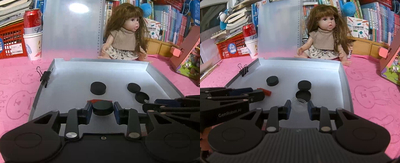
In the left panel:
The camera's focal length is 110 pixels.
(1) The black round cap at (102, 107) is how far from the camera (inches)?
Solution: 5 inches or so.
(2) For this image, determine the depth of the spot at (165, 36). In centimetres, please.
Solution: Roughly 48 centimetres from the viewpoint.
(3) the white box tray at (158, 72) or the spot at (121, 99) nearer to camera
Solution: Going with the spot at (121, 99).
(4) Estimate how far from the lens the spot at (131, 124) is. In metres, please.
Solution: 0.07 metres from the camera.
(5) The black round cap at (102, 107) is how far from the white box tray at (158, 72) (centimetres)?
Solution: The distance is about 23 centimetres.
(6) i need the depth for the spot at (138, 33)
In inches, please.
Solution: That's 14 inches.
